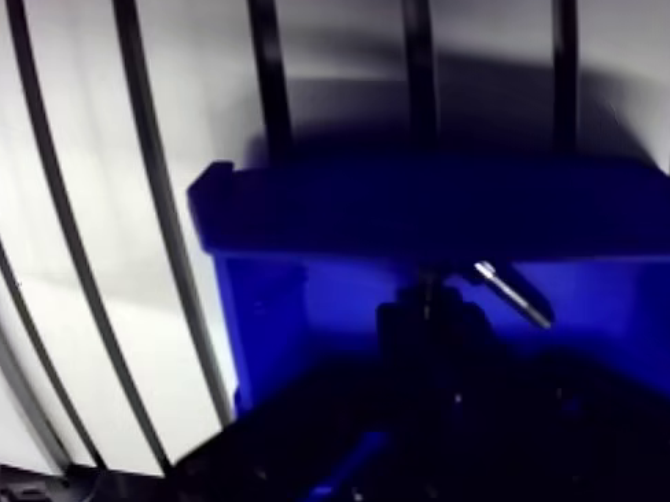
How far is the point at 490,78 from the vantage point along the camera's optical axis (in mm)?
164

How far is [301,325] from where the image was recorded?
0.210 metres

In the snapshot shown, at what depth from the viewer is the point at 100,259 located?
214 millimetres

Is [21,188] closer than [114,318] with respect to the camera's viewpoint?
Yes

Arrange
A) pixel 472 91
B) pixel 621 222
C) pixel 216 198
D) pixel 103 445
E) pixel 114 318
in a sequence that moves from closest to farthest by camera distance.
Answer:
pixel 621 222, pixel 216 198, pixel 472 91, pixel 114 318, pixel 103 445

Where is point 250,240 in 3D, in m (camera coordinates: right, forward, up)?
(-0.020, 0.123, 0.002)

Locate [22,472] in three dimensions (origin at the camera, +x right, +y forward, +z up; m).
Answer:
(-0.220, 0.300, -0.156)

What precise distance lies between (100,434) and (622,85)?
0.311 m

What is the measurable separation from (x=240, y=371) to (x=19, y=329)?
14.5 cm

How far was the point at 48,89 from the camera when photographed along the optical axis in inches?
7.04

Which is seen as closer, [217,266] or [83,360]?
[217,266]

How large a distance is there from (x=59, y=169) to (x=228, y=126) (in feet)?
0.272

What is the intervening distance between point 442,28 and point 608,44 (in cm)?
5.8

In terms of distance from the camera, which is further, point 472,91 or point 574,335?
point 574,335

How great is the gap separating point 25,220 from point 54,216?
1.8 cm

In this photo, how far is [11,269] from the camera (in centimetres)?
23.0

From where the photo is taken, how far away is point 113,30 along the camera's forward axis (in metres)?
0.167

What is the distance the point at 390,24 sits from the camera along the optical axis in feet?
0.522

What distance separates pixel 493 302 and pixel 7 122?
0.214 metres

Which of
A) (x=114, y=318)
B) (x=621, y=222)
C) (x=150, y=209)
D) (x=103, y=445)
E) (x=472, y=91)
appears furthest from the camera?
(x=103, y=445)

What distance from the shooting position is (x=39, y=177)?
19.8 centimetres

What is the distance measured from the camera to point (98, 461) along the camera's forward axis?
11.51 inches

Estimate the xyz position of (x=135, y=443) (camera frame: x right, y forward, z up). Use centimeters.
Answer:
(-11.5, 27.3, -11.1)
